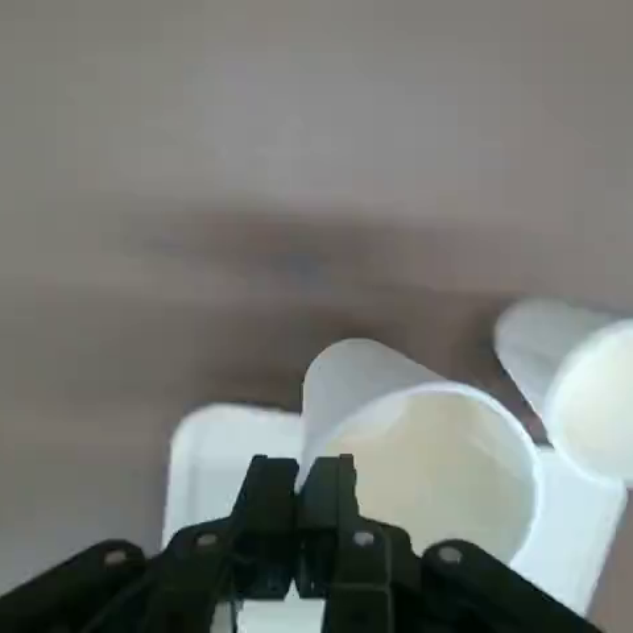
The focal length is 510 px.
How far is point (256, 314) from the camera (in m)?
0.313
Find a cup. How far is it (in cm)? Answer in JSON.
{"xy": [625, 392], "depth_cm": 27.2}
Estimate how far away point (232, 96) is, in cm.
28.2
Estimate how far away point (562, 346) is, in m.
0.235
